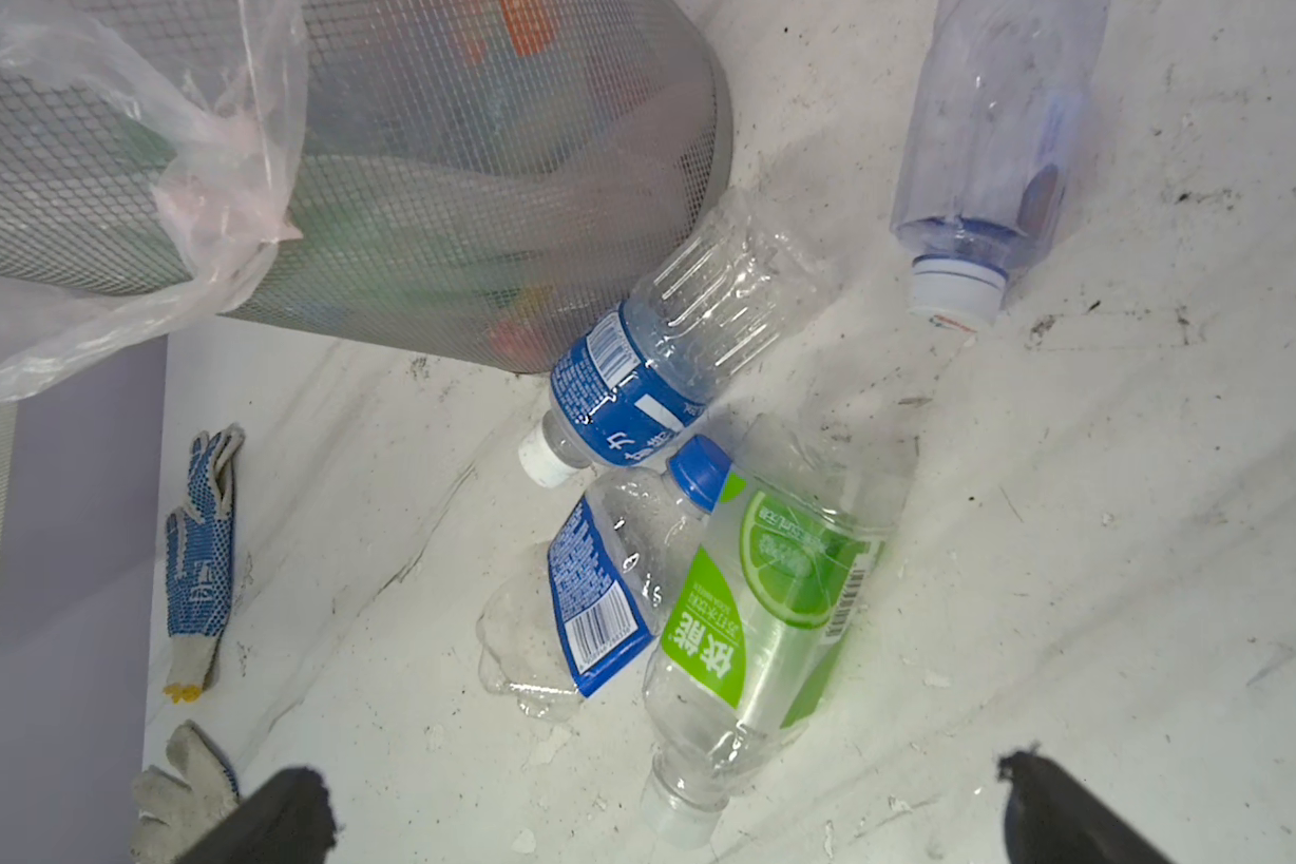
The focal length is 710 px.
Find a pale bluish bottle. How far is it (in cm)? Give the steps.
Location: (1002, 97)
Edge pixels: (934, 31), (1094, 66)
Apparent size = √((1094 - 934)² + (66 - 31)²) = 164 px
True size ≈ 5.5 cm
Distance = focal length × true size / apparent size = 710 × 5.5 / 164 = 23.8 cm
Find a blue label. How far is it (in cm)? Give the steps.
Location: (629, 414)
Edge pixels: (578, 343), (663, 445)
Apparent size = √((663 - 578)² + (445 - 343)²) = 133 px
True size ≈ 5.7 cm
Distance = focal length × true size / apparent size = 710 × 5.7 / 133 = 30.4 cm
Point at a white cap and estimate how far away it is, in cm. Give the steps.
Location: (953, 290)
Edge pixels: (911, 285), (1002, 303)
Apparent size = √((1002 - 911)² + (303 - 285)²) = 93 px
True size ≈ 3.1 cm
Distance = focal length × true size / apparent size = 710 × 3.1 / 93 = 23.7 cm
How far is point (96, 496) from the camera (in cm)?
68.7
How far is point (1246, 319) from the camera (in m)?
0.23
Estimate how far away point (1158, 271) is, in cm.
25.0
